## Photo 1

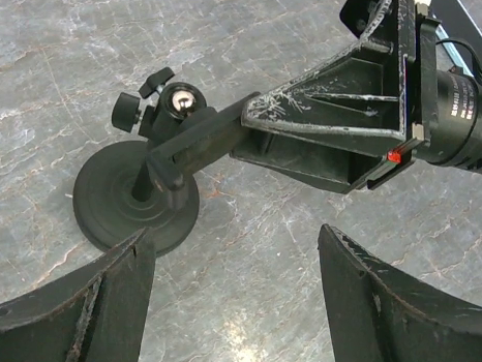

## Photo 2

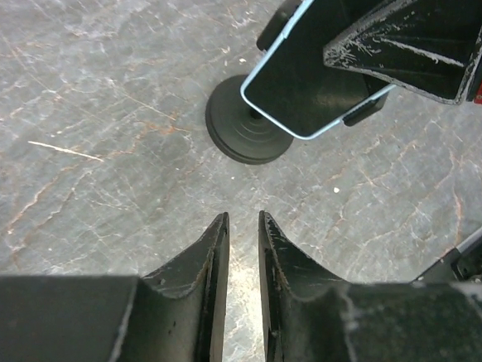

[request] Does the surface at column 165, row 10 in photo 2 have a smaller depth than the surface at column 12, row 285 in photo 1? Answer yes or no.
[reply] No
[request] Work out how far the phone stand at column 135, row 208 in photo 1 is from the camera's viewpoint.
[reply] 14.0 inches
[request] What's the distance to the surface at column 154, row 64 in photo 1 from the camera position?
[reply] 17.2 inches
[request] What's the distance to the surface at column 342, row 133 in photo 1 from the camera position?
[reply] 8.1 inches
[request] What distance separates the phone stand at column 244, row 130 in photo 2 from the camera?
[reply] 14.6 inches
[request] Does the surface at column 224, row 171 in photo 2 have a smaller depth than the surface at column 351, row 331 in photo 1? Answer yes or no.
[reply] No
